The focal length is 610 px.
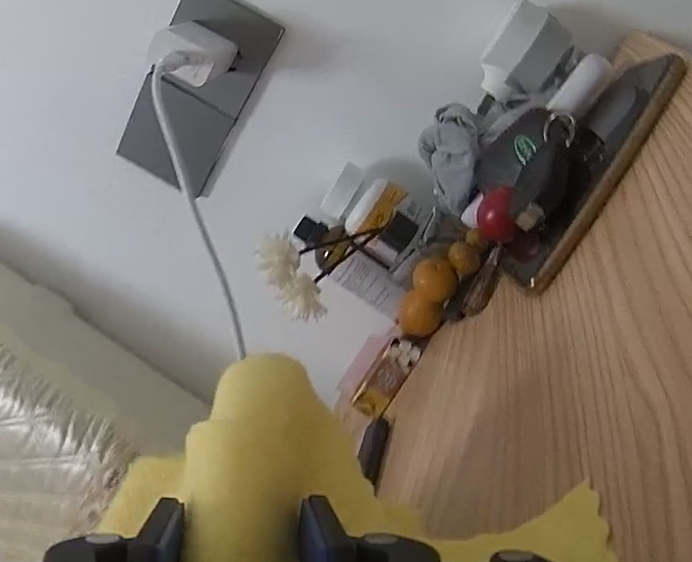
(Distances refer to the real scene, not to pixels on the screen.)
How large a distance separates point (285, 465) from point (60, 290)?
1.851 ft

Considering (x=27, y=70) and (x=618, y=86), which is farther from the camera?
(x=27, y=70)

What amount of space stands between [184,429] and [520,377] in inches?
16.34

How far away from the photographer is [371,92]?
1.516ft

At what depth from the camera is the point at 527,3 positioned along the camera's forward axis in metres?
0.37

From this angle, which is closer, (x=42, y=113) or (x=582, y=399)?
(x=582, y=399)

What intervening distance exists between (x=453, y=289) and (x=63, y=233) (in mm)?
407

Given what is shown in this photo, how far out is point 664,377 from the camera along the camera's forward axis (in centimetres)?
15.9

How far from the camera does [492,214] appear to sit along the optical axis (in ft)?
1.12

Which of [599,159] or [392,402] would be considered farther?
[392,402]

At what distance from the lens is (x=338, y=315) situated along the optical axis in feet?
1.84

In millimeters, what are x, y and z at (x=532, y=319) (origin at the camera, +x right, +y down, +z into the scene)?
(85, 15, 275)

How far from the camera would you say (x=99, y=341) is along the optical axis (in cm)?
60.3

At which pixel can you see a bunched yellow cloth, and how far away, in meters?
[257,427], 0.142 meters

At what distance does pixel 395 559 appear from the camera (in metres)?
0.09

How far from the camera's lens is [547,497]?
176 millimetres

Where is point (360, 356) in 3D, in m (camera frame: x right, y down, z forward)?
(0.011, 0.055, 0.464)

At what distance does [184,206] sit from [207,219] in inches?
0.92
